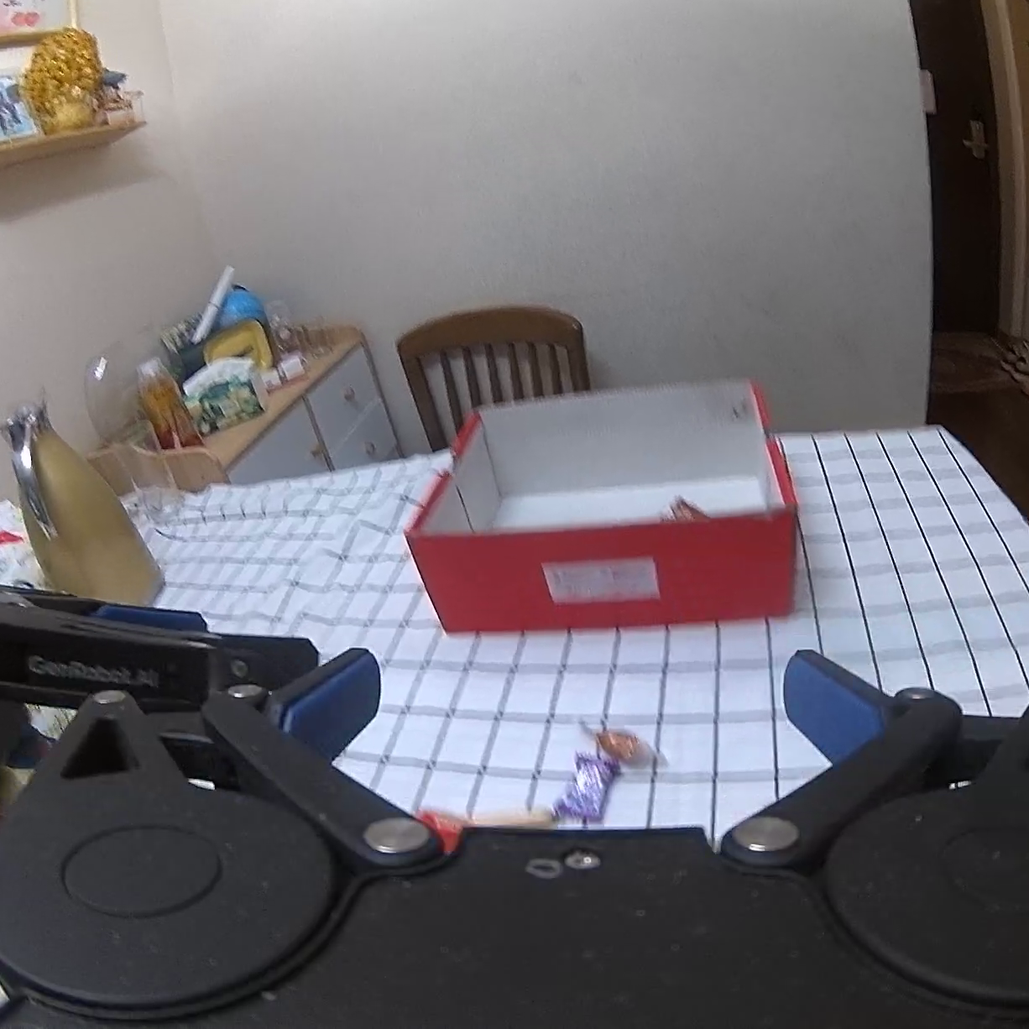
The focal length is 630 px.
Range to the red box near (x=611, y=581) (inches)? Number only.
17.4
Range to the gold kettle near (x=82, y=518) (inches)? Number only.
20.8
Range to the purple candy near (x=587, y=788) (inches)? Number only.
13.9
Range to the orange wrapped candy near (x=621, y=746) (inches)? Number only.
14.4
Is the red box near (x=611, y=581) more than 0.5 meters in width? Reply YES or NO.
NO
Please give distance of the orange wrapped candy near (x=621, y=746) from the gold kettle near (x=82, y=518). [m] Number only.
0.617
